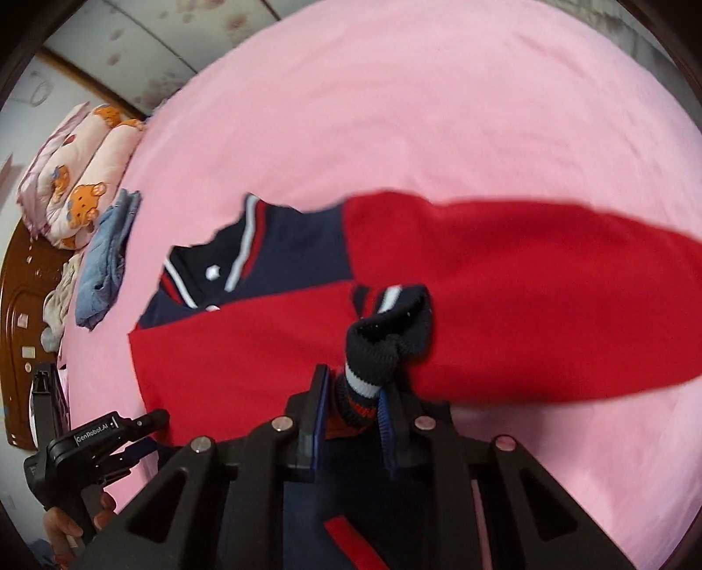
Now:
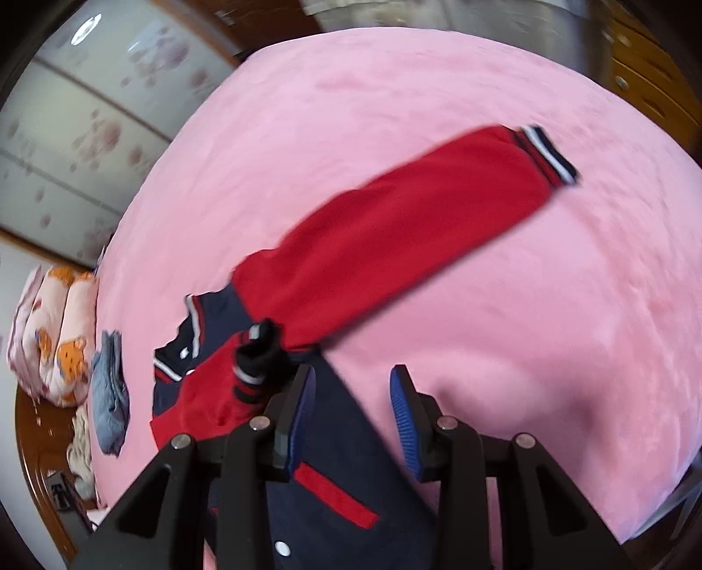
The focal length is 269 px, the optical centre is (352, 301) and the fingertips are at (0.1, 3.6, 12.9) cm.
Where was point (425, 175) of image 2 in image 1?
[657, 255]
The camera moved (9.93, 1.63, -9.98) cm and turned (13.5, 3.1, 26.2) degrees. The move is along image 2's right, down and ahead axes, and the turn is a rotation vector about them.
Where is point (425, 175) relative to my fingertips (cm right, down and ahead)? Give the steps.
In image 1: (657, 255)
Lens distortion: too large to triangulate
Depth ≈ 18.9 cm
Right of the camera ≈ 5.8 cm
Down from the camera ≈ -9.9 cm
From the fingertips = (right, down, depth) - fingertips = (5.8, -9.9, 18.9) - (0.1, 3.6, 12.9) = (5.7, -13.5, 6.0) cm
Would closing now pinch that exact spot? no
